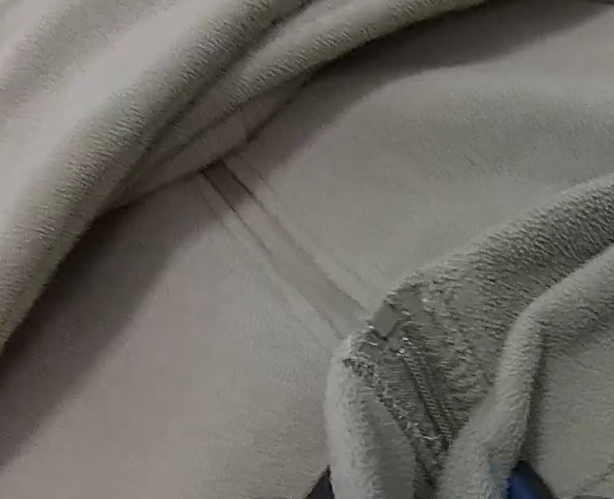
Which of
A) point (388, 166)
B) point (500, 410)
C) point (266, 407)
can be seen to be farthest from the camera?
point (388, 166)

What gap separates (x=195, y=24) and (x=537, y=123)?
13.9 centimetres

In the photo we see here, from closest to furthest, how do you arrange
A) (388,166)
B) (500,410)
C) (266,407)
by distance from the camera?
(500,410)
(266,407)
(388,166)

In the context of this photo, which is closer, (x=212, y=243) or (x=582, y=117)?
(x=582, y=117)

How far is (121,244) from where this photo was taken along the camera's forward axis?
25.9 cm

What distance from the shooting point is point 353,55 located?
264 millimetres

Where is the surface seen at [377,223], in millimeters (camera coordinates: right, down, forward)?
(26, -10, 225)

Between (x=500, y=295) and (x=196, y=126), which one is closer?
(x=500, y=295)

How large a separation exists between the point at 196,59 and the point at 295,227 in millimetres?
77

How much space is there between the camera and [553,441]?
13.6 cm

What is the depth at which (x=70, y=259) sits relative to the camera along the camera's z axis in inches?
10.34

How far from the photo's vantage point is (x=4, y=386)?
0.804ft

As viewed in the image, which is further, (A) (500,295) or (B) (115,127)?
(B) (115,127)

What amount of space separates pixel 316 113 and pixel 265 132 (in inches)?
0.96

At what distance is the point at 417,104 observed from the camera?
24.3cm

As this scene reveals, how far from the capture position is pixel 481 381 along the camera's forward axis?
0.141 meters

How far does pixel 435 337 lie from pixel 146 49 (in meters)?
0.171

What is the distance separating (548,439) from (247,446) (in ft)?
0.336

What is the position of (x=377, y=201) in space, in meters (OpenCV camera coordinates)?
(0.027, -0.018, 0.230)

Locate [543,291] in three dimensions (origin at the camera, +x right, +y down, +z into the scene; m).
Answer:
(0.060, 0.010, 0.146)

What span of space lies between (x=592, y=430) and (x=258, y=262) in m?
0.140

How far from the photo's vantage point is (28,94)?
25.5cm

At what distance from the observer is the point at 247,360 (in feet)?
0.701
